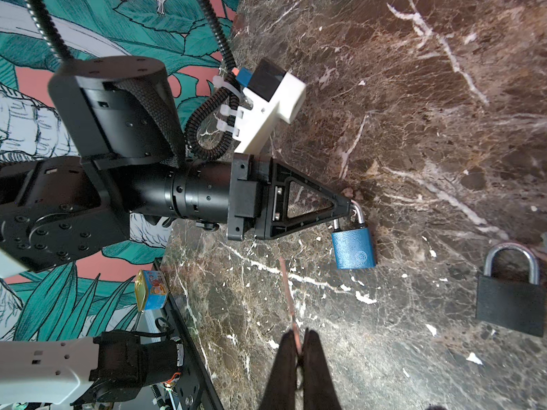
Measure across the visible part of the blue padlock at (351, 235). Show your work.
True size ≈ 3.6 cm
Endpoints: (332, 239), (369, 232)
Size in the image = sqrt((369 - 332)^2 + (239 - 232)^2) = 38 px
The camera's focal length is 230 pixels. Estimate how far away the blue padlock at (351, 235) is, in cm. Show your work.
Depth = focal length * true size / size in the image = 230 * 3.6 / 38 = 21.8 cm
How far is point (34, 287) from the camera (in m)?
0.524
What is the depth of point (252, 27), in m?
0.495
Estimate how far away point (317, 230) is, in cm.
27.3
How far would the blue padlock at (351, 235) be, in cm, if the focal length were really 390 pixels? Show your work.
Depth = focal length * true size / size in the image = 390 * 3.6 / 38 = 36.9 cm
